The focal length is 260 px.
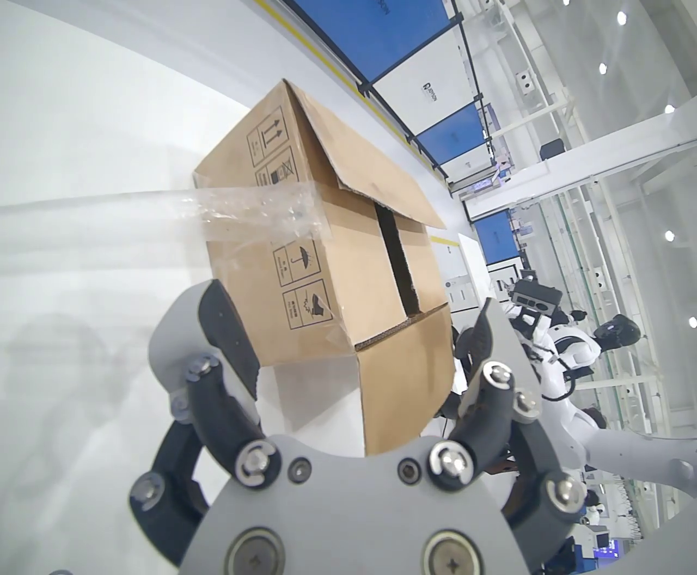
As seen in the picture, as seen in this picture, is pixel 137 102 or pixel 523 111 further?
pixel 523 111

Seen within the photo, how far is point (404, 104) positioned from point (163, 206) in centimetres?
371.3

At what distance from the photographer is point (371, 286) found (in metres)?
0.23

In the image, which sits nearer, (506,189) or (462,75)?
(462,75)

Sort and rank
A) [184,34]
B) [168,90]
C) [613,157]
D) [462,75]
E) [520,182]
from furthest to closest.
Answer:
[520,182], [613,157], [462,75], [184,34], [168,90]

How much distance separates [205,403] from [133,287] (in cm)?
22.6

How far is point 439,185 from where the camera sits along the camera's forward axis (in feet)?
15.52

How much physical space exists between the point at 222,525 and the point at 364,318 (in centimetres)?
16.8

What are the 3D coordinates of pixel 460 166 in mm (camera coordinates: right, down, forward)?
(1961, -2273, 4823)

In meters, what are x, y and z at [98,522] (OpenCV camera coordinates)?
(-0.185, 0.168, 0.163)

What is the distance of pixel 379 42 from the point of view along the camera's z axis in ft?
7.29

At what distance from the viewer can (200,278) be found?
0.27 metres

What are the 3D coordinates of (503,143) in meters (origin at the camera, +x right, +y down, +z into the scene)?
(2.903, -2.840, 4.989)

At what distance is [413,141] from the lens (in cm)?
382.3

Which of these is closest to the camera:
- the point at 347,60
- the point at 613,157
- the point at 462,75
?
the point at 347,60

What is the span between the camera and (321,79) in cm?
202.2

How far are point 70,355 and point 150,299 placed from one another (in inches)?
2.75

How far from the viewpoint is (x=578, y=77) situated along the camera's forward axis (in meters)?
4.12

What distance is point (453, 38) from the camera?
2.29 metres

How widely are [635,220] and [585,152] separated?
1748 millimetres

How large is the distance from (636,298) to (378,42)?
6.13 metres

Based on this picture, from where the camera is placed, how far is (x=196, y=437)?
7.6cm
